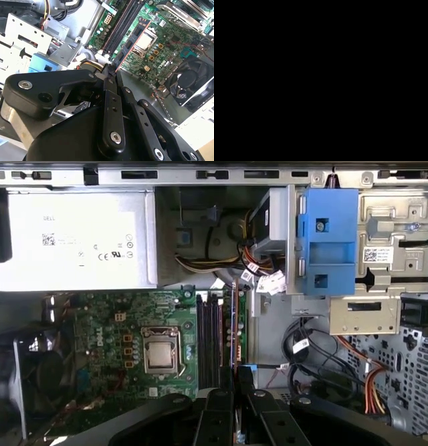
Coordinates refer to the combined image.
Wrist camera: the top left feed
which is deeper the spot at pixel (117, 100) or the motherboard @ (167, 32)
motherboard @ (167, 32)

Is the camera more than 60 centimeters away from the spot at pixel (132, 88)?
No.

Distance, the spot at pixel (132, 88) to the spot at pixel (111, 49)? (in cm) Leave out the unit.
11.3

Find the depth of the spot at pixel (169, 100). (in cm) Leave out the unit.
32.4

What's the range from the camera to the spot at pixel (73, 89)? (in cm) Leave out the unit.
9.7

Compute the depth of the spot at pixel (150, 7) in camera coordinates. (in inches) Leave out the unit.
11.8

